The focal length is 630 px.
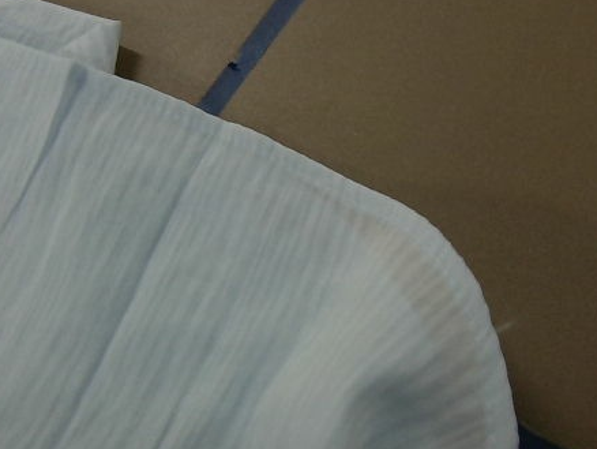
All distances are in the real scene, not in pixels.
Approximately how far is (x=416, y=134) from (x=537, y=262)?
0.179 feet

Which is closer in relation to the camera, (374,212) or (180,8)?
(374,212)

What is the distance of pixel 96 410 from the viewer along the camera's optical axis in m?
0.199

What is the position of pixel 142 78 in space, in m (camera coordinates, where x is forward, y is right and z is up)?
(0.241, -0.061, 0.057)

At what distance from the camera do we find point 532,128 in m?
0.201

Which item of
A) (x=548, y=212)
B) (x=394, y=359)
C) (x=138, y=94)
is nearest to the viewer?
(x=394, y=359)

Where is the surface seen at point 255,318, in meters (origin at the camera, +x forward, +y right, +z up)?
(0.198, -0.014, -0.030)

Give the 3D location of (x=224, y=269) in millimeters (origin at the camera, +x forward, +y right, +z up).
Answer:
(205, -24, -15)

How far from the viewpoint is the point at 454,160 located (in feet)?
0.667

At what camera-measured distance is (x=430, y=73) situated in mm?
215

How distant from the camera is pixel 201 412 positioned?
19.2 cm

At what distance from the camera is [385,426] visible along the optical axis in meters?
0.165

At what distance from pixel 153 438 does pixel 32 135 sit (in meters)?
0.123

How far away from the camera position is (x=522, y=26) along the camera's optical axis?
0.696 feet

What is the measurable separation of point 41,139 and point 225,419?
127 millimetres

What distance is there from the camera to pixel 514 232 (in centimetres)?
19.3

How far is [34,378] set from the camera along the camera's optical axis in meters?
0.206

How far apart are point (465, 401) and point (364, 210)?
65 mm

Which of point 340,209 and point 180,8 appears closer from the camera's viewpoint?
point 340,209

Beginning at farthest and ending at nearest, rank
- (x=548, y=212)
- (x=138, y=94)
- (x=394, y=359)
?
(x=138, y=94) > (x=548, y=212) > (x=394, y=359)

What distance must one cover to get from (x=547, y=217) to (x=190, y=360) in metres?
0.116

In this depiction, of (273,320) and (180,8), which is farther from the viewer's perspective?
(180,8)

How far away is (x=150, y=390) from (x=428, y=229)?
0.326 ft
